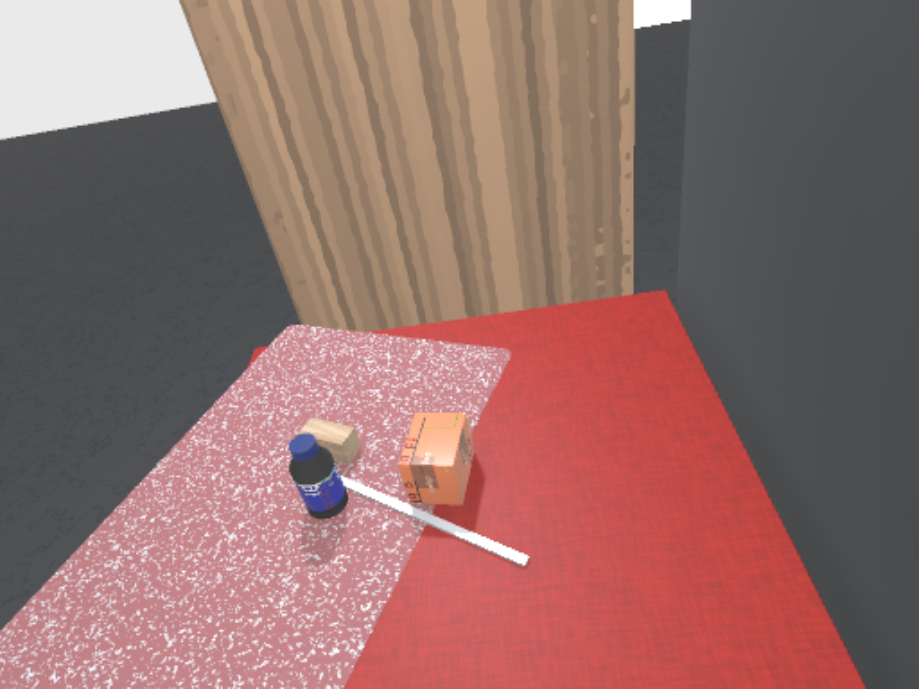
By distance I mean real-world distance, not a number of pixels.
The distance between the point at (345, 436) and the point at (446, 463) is 0.163 m.
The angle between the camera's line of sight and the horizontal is 37°.
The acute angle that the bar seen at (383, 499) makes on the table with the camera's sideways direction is 32°.
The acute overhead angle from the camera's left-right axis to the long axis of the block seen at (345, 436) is 25°.
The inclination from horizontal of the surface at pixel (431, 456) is 2°.
